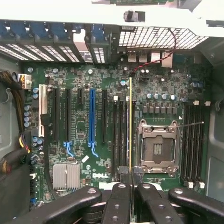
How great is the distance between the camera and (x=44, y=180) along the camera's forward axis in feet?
1.069

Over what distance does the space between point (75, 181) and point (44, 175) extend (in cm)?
5.6

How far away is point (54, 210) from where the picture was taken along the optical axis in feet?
0.267

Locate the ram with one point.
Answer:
(130,122)

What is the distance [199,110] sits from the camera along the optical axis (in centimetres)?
31.9

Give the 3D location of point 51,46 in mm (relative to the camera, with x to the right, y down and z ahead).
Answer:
(-71, -77, 218)

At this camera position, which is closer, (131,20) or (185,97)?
(131,20)

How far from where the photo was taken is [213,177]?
305mm

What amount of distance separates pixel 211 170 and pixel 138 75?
209mm

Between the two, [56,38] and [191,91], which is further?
[191,91]

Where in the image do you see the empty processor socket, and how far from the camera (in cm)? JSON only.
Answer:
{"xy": [158, 147], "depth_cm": 32.1}

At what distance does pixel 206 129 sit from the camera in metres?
0.322

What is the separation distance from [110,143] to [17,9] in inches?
9.03

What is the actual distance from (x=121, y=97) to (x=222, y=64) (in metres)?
0.154

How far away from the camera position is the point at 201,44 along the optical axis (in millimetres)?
251

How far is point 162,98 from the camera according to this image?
318 millimetres

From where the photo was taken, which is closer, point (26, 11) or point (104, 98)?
point (26, 11)

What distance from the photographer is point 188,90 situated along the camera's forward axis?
319 millimetres

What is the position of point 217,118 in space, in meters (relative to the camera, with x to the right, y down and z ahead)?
(0.181, 0.011, 0.307)
